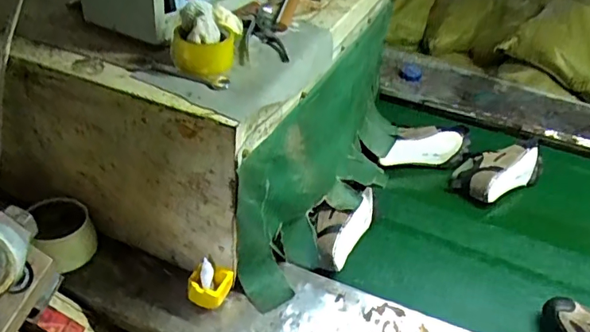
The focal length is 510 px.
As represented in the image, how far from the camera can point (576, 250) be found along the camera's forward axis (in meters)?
1.11

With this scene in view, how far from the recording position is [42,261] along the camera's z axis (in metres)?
0.34

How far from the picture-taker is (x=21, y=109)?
844mm

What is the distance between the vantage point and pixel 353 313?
0.88 meters

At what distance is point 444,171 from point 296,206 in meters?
0.49

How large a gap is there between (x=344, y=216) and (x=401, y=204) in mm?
207

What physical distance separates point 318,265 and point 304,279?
2.45 inches

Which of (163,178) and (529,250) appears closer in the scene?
(163,178)

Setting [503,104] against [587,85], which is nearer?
[503,104]

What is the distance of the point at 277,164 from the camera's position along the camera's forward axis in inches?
32.91

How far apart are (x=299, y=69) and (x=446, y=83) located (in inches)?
29.27

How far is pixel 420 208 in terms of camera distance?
3.823ft

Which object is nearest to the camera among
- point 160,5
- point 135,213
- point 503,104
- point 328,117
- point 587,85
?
point 160,5

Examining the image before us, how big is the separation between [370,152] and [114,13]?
64.9 cm

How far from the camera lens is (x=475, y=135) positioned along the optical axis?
1.33 m

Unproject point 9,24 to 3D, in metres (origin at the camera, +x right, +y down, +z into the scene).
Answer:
(-0.442, -0.220, 0.788)

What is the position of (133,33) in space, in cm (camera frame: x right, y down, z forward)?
(-26.4, -21.7, 83.2)

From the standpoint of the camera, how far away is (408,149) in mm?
1248

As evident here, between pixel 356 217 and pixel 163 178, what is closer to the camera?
pixel 163 178

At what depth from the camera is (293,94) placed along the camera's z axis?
33.45 inches

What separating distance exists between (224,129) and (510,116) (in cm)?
98.1

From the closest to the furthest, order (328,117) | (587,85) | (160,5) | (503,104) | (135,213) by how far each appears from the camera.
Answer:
(160,5)
(135,213)
(328,117)
(503,104)
(587,85)

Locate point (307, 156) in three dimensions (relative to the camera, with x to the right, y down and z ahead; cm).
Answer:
(2.3, -1.7, 96.1)
